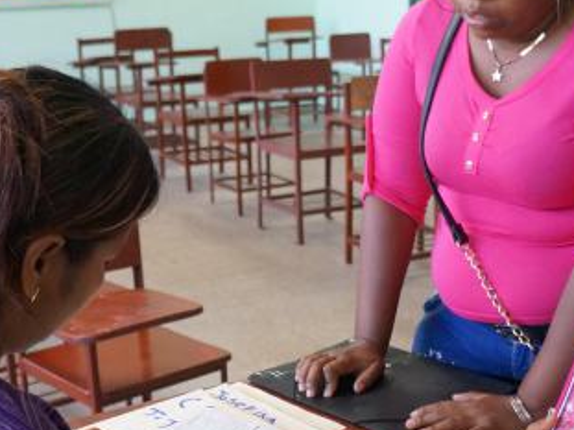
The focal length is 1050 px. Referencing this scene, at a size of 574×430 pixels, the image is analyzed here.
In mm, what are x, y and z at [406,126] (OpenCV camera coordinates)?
(174, -129, 1517)

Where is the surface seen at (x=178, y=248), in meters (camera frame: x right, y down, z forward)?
(-0.54, 0.17, 5.31)

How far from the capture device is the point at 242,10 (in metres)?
9.02

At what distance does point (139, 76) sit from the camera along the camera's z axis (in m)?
7.20

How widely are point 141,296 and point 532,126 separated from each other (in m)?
1.62

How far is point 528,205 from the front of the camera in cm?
139

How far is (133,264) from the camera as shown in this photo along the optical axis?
300 centimetres

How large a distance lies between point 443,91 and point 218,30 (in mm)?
7650

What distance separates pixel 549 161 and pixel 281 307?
121 inches

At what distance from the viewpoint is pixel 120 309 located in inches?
104

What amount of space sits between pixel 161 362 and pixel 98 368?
16cm

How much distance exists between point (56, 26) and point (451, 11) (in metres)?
7.15

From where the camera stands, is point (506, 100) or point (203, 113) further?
point (203, 113)

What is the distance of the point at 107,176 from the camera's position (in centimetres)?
89

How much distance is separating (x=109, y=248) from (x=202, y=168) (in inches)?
251

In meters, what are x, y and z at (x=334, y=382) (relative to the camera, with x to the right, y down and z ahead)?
(0.07, 0.23, 1.43)

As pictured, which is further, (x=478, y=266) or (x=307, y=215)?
(x=307, y=215)

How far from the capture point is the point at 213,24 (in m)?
8.90

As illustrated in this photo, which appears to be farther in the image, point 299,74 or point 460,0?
point 299,74

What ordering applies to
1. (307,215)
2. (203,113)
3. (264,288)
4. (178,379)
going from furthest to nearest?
(203,113), (307,215), (264,288), (178,379)

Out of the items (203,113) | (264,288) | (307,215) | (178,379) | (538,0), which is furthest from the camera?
(203,113)

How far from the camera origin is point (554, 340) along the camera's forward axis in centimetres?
133

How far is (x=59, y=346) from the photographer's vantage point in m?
3.05
